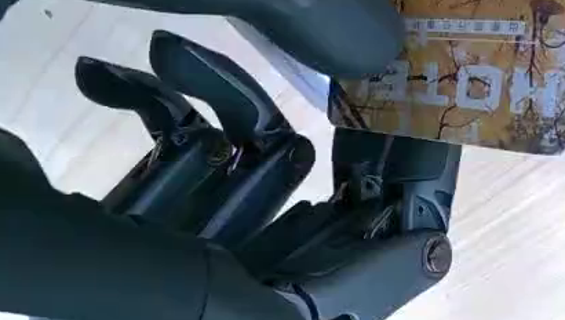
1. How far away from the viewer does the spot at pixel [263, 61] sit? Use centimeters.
19.5 cm.
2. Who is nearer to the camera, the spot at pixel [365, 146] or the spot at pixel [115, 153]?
The spot at pixel [365, 146].
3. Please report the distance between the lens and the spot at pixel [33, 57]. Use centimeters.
20.6 cm.
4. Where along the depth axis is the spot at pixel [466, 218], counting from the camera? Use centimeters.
26.1 cm.
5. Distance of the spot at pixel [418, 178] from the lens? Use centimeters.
13.0 cm.
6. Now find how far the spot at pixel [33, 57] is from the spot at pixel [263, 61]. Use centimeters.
7.3 cm.
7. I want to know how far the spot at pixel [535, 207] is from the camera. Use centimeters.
25.9 cm.
